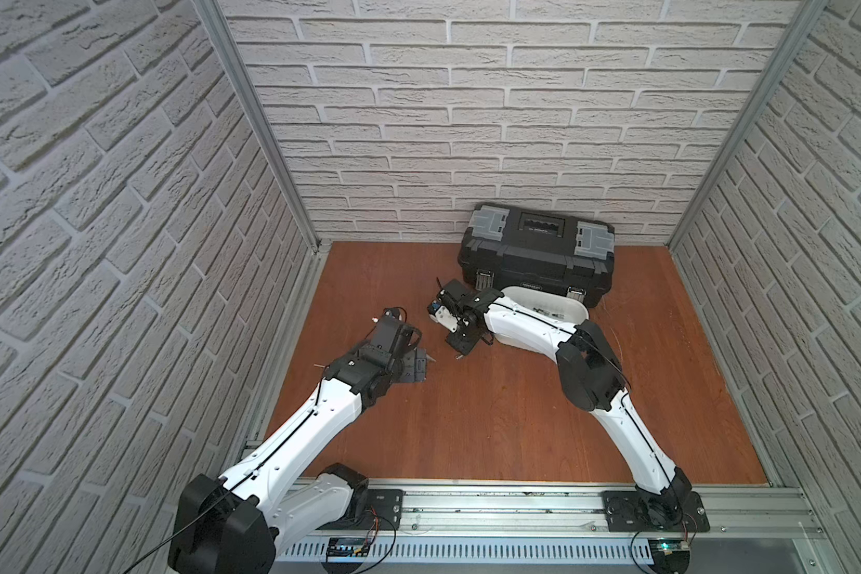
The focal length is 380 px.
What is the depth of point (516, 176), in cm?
106.9
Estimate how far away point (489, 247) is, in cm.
99.4
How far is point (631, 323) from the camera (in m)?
1.04
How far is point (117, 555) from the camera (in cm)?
59.0
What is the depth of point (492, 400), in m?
0.91
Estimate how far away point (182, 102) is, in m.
0.70
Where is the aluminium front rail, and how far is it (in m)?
(305, 508), 0.538 m
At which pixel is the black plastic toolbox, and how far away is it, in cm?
(503, 246), 97.8 cm
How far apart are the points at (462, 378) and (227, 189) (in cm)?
69.0
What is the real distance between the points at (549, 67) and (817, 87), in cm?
52.8
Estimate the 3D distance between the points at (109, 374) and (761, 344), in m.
1.26
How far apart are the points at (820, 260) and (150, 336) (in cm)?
122.9
